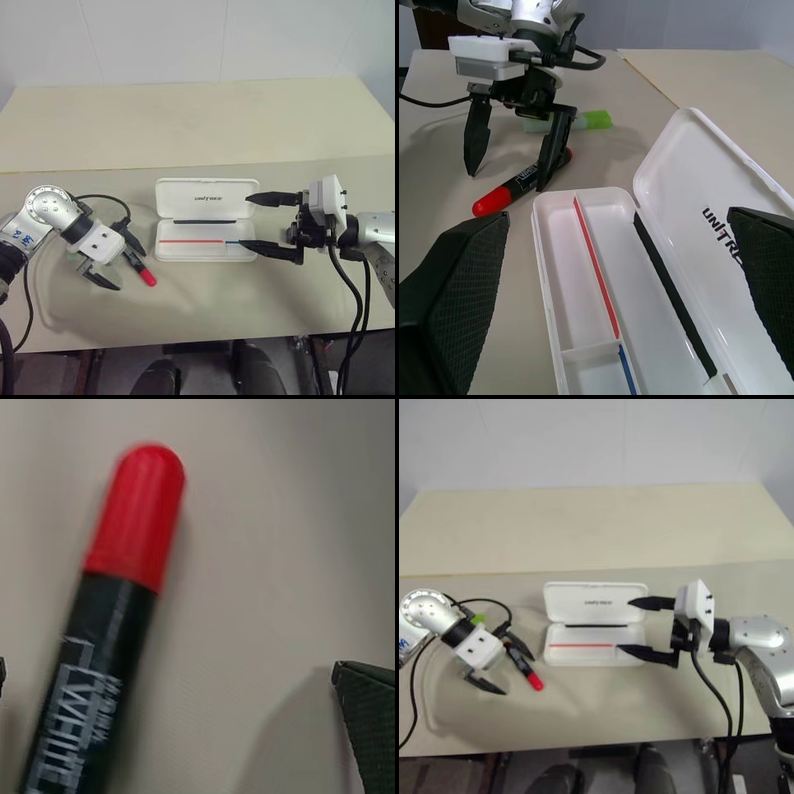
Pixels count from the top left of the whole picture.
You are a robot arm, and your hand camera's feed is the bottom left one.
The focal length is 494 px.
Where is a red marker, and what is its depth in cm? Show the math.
Pixel: (95, 702)
Edges: (49, 686), (126, 707)
Size in the image = √((126 − 49)² + (707 − 686)²) = 80 px
True size ≈ 1.5 cm
Distance from the camera = focal length × true size ÷ size in the image = 494 × 1.5 ÷ 80 = 9.3 cm
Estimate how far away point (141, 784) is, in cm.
10.2
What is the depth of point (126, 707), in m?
0.105
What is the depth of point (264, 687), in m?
0.105
